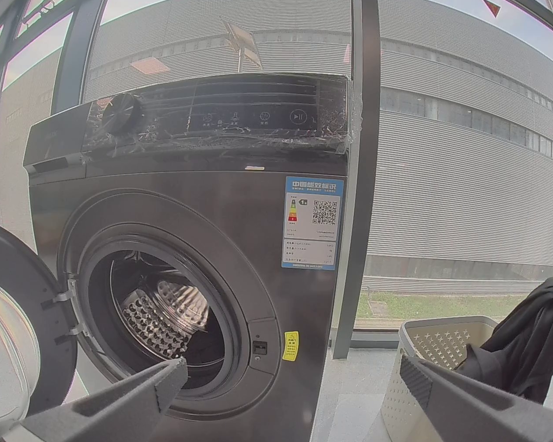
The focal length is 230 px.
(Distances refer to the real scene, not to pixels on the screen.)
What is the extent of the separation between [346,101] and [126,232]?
1.151 feet

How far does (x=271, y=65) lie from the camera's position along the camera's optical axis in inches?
33.18

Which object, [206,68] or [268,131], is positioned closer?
[268,131]

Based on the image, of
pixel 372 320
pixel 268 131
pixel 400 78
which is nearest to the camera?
pixel 268 131

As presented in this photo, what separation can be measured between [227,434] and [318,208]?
1.630 ft

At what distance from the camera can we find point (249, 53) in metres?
0.847

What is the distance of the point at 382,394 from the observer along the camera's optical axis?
2.103 ft

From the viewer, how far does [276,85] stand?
0.829 feet

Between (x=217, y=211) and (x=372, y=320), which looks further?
(x=372, y=320)

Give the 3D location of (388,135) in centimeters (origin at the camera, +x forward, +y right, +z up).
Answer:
(83.2, 44.0, 35.2)

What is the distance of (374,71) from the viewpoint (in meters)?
0.702

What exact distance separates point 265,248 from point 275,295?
66 millimetres

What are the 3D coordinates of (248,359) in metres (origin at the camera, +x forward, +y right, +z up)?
(0.320, -0.047, -0.217)

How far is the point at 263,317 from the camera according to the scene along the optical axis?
0.991 feet

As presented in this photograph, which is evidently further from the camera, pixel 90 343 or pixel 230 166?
pixel 90 343

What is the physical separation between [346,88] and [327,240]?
184mm

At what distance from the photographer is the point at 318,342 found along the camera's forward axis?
0.960 feet

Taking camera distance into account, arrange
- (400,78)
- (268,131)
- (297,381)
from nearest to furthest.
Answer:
(268,131) → (297,381) → (400,78)

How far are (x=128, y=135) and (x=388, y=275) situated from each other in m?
1.028

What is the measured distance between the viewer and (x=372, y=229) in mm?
909

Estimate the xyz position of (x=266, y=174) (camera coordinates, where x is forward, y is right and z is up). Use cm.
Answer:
(26.5, -1.1, 5.4)

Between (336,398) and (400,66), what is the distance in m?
1.311

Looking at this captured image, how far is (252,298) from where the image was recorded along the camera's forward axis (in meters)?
0.300
